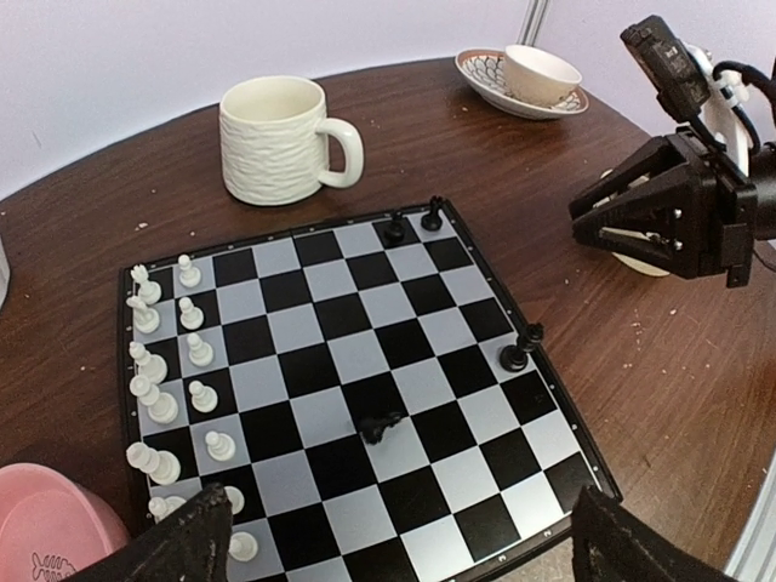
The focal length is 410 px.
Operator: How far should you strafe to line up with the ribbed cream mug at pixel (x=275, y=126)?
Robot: left by 10 centimetres
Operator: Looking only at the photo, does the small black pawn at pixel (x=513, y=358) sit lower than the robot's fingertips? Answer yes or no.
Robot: no
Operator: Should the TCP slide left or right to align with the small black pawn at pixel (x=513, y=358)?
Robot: right
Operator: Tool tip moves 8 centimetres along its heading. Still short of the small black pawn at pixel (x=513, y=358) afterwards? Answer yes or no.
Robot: yes
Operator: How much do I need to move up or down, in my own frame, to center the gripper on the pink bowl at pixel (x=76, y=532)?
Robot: down by 10 centimetres
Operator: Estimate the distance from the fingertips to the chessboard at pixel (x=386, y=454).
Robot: 13 centimetres
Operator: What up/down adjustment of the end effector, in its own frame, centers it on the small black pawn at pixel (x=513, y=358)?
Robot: down by 5 centimetres
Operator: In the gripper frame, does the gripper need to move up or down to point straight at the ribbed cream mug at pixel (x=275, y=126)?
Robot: up
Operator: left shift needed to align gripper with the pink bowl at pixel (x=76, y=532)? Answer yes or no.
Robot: yes
